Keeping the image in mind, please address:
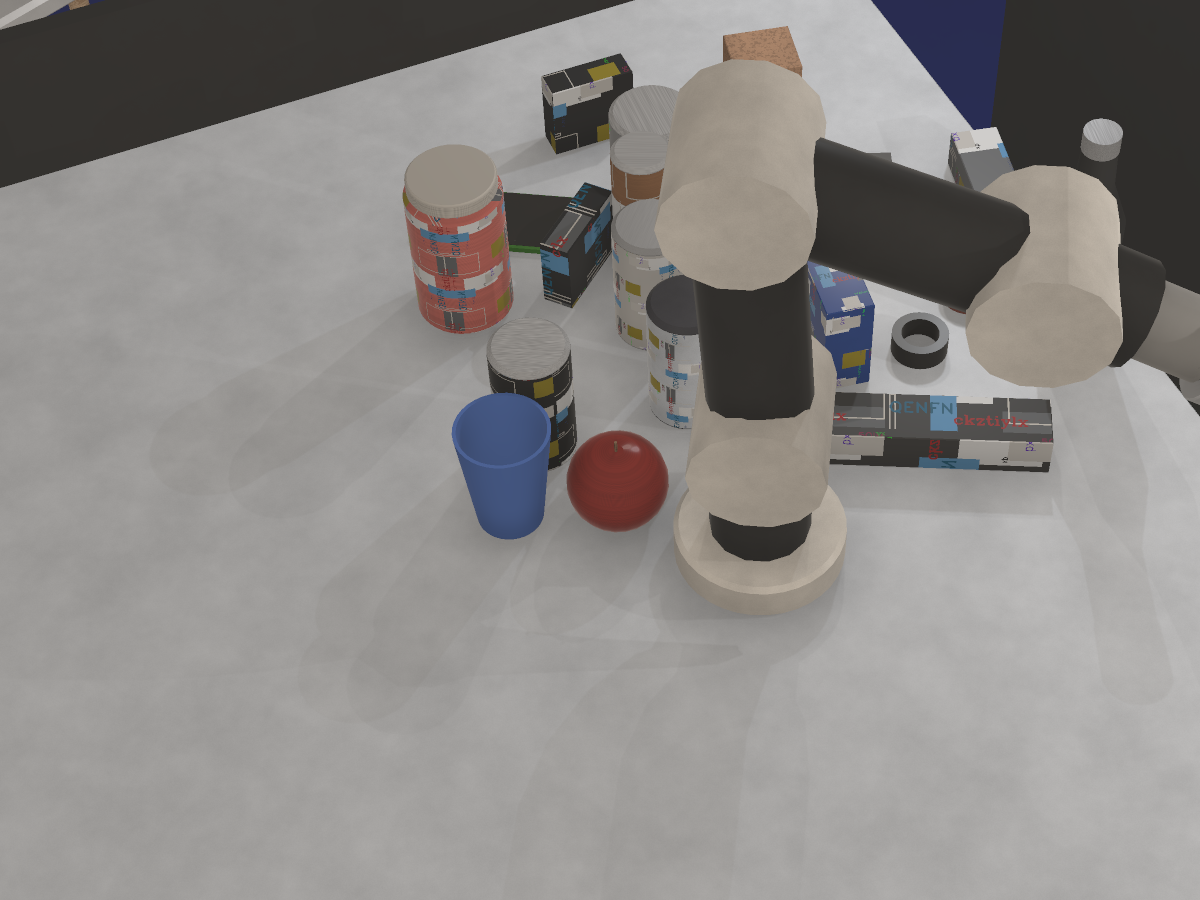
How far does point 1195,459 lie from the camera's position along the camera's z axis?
5.950 ft

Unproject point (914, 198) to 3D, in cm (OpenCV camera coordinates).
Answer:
(20.4, -16.3, 146.2)

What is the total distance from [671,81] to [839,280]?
394mm

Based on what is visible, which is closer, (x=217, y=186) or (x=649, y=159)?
(x=649, y=159)

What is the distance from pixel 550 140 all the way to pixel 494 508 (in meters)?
0.467

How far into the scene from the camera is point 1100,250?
1483 mm

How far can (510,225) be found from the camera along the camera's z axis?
6.585 feet

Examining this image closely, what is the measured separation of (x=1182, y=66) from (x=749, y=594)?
778mm

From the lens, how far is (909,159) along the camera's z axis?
2.054m

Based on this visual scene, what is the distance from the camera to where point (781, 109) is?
1.444 m

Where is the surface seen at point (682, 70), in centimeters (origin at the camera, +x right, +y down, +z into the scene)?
(7.9, -36.2, 214.6)

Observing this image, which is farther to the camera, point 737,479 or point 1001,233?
point 737,479

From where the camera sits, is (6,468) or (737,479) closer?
(737,479)

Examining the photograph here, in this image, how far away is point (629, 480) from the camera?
1.736 meters

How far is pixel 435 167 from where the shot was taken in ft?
6.062

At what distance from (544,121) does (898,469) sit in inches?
19.89

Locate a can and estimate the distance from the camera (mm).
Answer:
(537,376), 1740 mm

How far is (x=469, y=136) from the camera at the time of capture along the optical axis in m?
2.098
